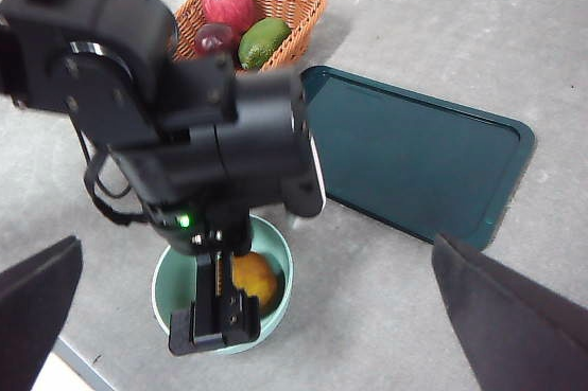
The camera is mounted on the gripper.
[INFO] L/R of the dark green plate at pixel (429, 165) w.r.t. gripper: right
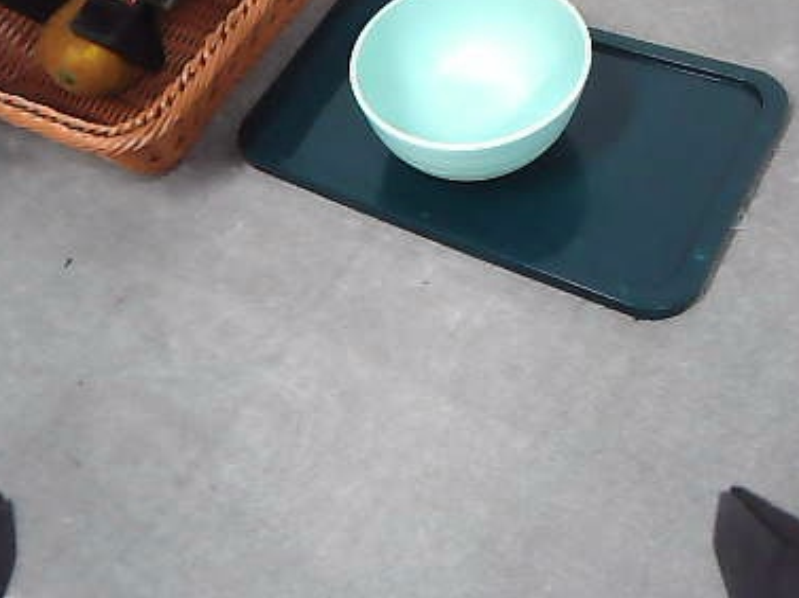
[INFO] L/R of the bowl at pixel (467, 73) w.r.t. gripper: right
